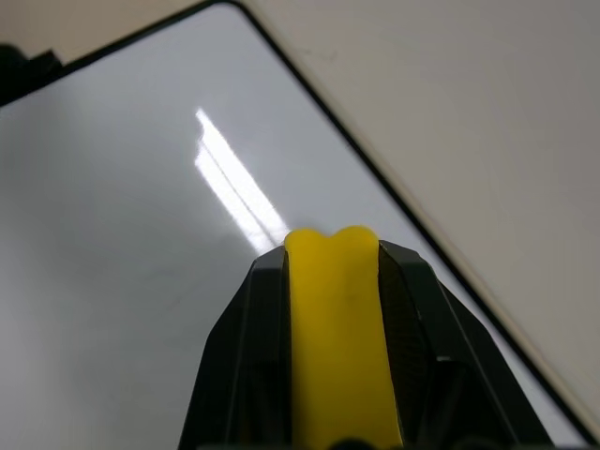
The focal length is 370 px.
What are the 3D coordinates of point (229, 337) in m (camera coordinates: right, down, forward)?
(-0.012, 0.020, 0.066)

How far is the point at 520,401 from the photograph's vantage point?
57mm

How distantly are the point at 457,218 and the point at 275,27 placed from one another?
10.8 centimetres

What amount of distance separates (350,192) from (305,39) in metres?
0.072

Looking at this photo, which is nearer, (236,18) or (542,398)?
(542,398)

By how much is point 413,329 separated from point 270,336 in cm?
2.6

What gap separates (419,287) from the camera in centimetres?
7.3

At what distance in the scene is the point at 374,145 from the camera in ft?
0.469

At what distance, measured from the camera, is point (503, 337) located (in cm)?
12.4

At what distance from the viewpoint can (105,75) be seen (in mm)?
143

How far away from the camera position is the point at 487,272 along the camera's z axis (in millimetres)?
130

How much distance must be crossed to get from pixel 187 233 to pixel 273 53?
82 mm

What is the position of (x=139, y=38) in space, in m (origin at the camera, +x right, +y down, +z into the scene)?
(-0.064, -0.076, 0.148)

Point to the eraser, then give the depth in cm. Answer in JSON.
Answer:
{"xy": [337, 328], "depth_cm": 8.3}

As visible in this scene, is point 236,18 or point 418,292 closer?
point 418,292

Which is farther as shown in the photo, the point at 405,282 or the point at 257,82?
the point at 257,82

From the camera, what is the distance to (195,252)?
0.413 feet

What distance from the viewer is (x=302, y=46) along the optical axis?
0.154m
